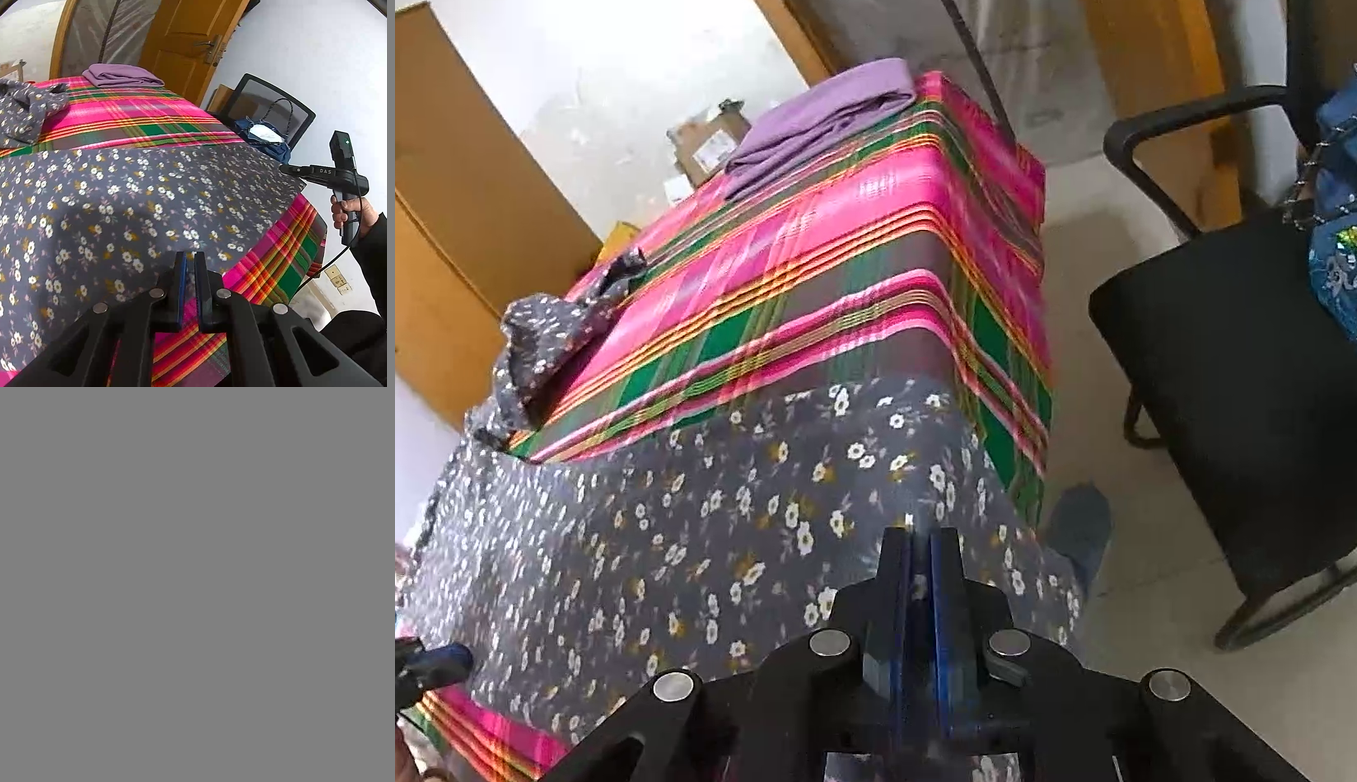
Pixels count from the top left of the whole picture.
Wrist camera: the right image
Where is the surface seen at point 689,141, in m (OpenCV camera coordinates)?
(-0.552, -0.714, 1.269)

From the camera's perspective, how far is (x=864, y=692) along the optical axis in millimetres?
68

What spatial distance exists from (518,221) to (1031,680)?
1.81 m

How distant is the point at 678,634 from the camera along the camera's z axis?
149 mm

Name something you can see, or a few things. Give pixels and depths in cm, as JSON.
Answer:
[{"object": "chair", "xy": [1299, 371], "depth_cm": 35.5}, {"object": "bench", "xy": [846, 239], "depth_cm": 28.4}]

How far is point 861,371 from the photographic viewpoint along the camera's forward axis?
7.73 inches

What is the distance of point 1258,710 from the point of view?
0.46 metres

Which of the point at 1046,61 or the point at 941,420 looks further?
the point at 1046,61

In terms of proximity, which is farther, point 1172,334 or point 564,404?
point 1172,334

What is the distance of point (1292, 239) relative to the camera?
442 millimetres

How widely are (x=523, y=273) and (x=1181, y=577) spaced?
182.5 centimetres

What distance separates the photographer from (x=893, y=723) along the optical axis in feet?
0.20

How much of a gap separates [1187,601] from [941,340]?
2.298 ft

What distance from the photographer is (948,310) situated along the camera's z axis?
22.1cm

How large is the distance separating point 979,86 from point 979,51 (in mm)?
134

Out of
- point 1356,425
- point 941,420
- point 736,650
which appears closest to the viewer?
point 736,650

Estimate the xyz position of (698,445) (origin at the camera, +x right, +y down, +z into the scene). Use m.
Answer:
(-0.078, 0.023, 0.212)

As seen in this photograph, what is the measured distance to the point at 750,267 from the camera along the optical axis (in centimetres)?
33.2
